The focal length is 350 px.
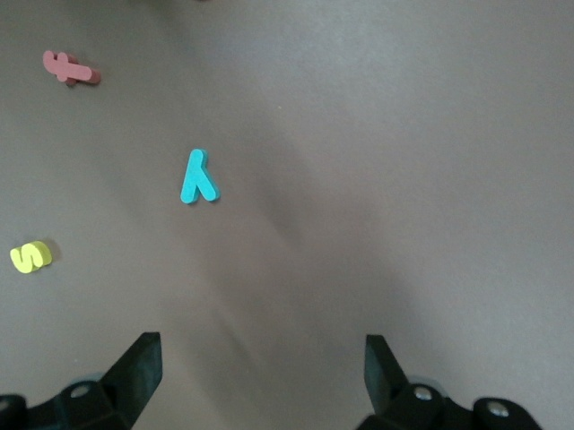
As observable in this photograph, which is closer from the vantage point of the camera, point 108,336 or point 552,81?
point 552,81

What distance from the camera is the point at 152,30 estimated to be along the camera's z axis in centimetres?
21.2

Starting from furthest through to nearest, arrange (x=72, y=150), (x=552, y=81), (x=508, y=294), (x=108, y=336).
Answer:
(x=108, y=336) > (x=72, y=150) > (x=508, y=294) > (x=552, y=81)

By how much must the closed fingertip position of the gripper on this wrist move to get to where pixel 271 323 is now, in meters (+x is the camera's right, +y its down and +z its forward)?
(-0.001, 0.014, 0.074)

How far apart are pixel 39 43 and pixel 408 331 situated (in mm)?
304

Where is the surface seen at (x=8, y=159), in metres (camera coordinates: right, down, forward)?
(-0.198, -0.040, 0.242)

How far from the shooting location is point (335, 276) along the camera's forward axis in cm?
22.6

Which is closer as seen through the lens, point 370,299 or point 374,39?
point 374,39

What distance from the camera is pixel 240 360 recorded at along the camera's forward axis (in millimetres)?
246

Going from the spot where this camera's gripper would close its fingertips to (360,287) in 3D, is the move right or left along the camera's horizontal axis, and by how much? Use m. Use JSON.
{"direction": "right", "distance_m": 0.057}

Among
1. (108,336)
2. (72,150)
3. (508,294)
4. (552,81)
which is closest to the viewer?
(552,81)

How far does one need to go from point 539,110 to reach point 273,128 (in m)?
0.151

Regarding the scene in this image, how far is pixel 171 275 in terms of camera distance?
0.241 m

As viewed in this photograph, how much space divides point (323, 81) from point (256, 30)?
49 millimetres

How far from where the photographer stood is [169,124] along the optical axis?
222 millimetres

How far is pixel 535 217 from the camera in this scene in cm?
20.3

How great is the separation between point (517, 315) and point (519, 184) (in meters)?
0.083

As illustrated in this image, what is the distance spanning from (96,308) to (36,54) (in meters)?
0.179

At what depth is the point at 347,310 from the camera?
0.229 meters

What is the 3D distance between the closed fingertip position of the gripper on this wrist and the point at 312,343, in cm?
8.2

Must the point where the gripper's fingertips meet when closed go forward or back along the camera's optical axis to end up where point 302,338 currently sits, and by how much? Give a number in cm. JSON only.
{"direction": "forward", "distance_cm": 7.3}

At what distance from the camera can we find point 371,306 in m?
0.226

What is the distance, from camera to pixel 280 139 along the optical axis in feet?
0.702

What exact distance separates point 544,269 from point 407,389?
0.156 m

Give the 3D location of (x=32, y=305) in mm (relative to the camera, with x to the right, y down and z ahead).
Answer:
(-195, 68, 262)

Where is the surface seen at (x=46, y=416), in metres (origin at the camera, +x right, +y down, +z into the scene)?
(-0.071, 0.058, 0.101)

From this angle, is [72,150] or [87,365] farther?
[87,365]
